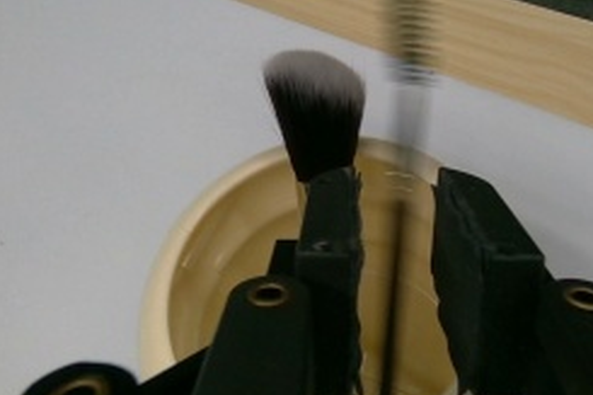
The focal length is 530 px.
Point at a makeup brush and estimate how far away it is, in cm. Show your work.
Position in the image: (315, 110)
Opposite edges: (279, 122), (364, 92)
Size in the image = sqrt((364 - 279)**2 + (122 - 92)**2) = 90 px
Real size ~ 2.3 cm
Depth = focal length * real size / size in the image = 530 * 2.3 / 90 = 13.5 cm
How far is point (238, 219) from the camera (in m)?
0.16
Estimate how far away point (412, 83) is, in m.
0.29
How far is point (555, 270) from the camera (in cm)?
22.2
